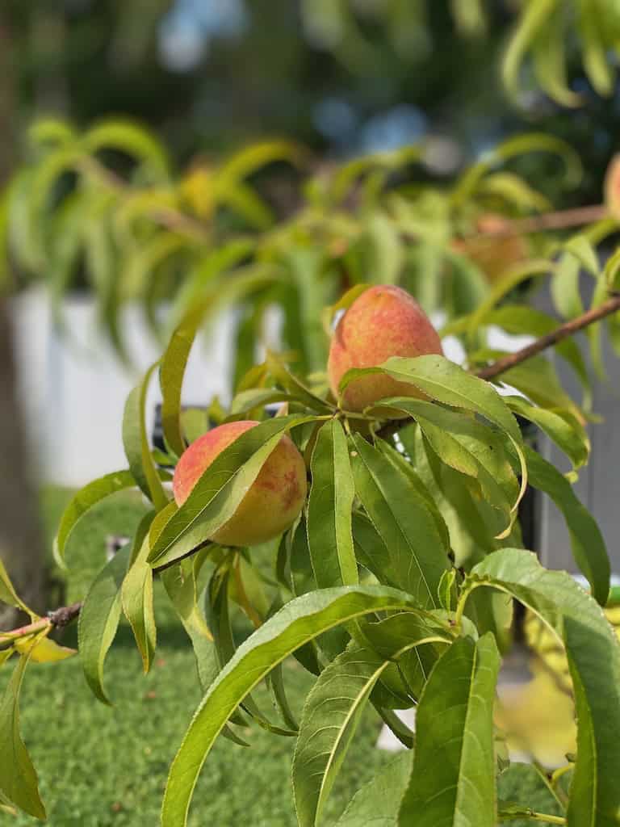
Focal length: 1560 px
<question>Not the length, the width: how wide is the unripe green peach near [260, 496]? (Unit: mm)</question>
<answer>around 55 mm</answer>
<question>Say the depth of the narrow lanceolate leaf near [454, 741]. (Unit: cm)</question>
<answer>around 56.2 cm</answer>
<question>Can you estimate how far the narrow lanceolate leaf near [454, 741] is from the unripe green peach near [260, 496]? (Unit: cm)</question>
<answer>around 15.7 cm</answer>
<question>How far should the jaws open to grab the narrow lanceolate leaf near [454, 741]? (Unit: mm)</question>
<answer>around 28 mm</answer>
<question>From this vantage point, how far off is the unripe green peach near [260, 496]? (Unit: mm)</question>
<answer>around 675 mm</answer>
